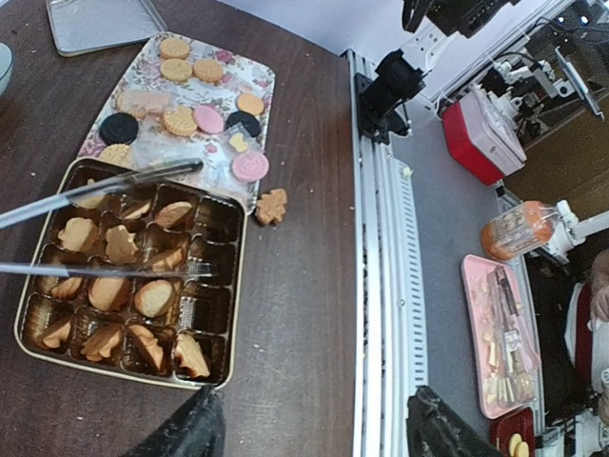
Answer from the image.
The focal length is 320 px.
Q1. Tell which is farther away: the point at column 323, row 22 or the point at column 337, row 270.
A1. The point at column 323, row 22.

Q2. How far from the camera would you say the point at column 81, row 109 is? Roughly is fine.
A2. 30 centimetres.

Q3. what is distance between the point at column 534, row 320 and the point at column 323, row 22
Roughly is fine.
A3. 88 centimetres.

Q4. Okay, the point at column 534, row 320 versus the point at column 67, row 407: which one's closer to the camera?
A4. The point at column 67, row 407.

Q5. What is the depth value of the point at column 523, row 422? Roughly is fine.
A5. 47 centimetres.

